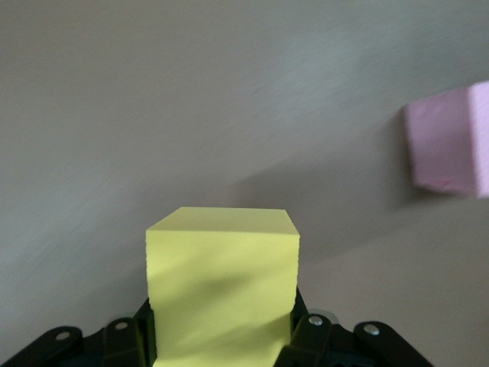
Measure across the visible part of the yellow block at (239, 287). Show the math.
Real span ≈ 6.0 cm
Edge pixels: (148, 287), (296, 287)
Span in the image = 296 - 148 = 148 px
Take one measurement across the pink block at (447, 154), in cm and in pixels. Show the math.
Real span ≈ 6.1 cm
Edge pixels: (447, 92), (447, 191)
Span in the image = 191 - 92 = 99 px
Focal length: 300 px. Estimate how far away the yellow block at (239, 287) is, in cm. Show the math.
Distance from the camera = focal length × real span / span in the image = 300 × 6.0 / 148 = 12.2 cm
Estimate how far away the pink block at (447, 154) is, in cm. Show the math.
Distance from the camera = focal length × real span / span in the image = 300 × 6.1 / 99 = 18.5 cm
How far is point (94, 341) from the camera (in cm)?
11.0
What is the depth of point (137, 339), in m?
0.101
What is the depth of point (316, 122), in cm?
21.5
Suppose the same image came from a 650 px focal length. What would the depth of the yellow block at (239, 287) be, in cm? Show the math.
Distance from the camera = focal length × real span / span in the image = 650 × 6.0 / 148 = 26.4 cm
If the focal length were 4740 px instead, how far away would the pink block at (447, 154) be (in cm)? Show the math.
Distance from the camera = focal length × real span / span in the image = 4740 × 6.1 / 99 = 292.1 cm
